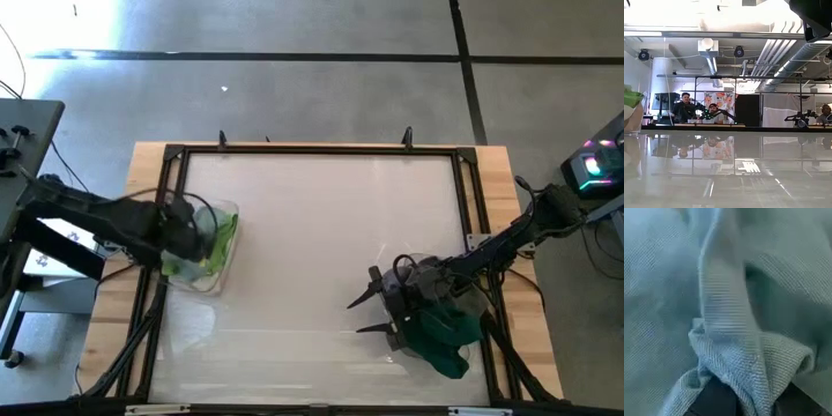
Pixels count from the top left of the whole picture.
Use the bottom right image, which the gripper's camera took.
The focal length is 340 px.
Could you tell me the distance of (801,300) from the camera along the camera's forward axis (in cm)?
10.6

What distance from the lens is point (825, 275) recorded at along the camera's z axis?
11.2cm

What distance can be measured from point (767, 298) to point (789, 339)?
0.064ft

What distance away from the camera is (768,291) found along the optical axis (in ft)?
0.356

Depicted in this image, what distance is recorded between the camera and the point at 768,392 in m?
0.082

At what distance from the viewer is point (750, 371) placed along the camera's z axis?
0.275ft

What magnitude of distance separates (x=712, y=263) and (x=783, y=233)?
33 millimetres

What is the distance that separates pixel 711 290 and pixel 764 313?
23 millimetres

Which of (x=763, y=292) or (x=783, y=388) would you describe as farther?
(x=763, y=292)

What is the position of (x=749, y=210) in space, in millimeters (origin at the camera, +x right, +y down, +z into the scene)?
(7, -35, 119)

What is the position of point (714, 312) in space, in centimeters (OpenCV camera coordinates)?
(-0.4, 0.0, 9.3)

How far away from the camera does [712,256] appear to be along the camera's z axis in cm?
9.9

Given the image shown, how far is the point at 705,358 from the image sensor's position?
0.092 meters

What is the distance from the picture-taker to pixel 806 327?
0.361ft

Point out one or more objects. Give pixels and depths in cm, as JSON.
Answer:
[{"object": "pale teal towel", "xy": [765, 294], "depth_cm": 10.9}]
